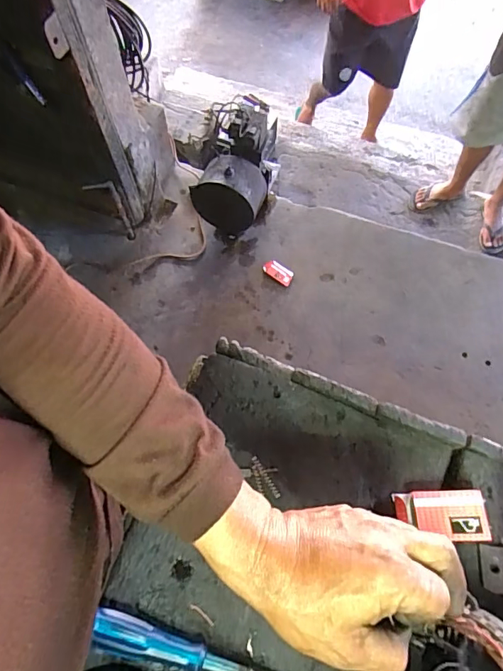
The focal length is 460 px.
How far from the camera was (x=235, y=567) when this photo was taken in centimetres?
30.3

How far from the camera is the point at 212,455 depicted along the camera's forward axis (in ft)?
0.999

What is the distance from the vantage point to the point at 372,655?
0.981 feet

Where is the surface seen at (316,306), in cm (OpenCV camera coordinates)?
(20.6, -10.1, 146.4)

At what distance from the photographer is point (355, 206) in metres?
1.897

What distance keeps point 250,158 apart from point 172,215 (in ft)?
1.187

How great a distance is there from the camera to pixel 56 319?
284mm

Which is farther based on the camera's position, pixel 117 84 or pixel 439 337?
pixel 439 337

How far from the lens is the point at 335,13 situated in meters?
1.789

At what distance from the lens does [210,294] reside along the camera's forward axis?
150.1 cm

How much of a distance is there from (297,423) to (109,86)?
42.43 inches

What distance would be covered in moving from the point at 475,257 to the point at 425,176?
0.918m

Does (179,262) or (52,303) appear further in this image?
(179,262)

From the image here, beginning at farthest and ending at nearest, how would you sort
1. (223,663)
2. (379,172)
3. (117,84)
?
(379,172) > (117,84) > (223,663)

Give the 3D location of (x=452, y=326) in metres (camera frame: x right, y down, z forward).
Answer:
(0.619, -0.035, 1.429)

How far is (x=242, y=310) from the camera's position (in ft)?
4.875

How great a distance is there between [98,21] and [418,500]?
1.172 m

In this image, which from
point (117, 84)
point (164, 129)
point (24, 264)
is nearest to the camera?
point (24, 264)

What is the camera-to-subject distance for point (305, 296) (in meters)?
1.482

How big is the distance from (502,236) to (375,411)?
1.649m

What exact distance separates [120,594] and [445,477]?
332 millimetres

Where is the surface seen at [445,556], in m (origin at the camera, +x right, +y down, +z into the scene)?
(0.127, 0.142, 0.322)

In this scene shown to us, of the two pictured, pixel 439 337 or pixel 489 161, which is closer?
pixel 439 337
